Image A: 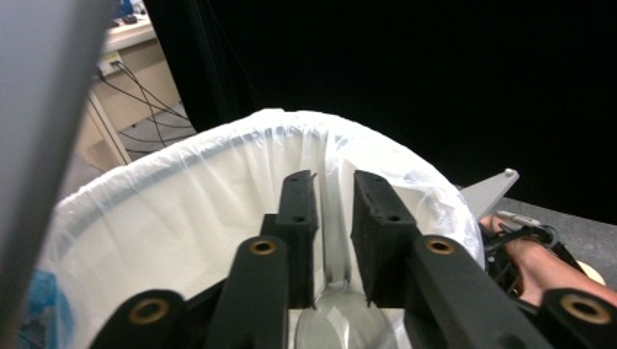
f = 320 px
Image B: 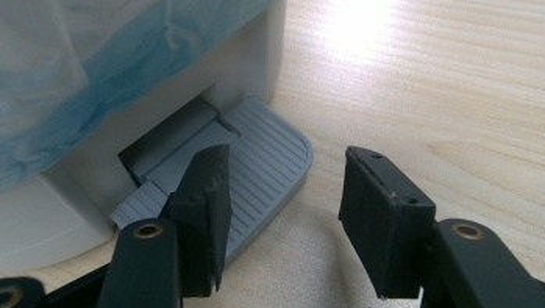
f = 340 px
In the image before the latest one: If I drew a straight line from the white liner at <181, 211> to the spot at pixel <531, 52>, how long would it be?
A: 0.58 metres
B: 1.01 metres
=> B
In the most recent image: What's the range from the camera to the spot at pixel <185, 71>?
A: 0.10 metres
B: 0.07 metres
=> A
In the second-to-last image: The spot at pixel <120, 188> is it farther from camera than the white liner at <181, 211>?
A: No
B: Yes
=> A
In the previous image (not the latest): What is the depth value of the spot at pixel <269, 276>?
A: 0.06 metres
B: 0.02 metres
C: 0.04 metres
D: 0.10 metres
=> A
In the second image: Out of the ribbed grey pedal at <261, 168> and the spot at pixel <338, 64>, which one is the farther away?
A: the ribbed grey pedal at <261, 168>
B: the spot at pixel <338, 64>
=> B
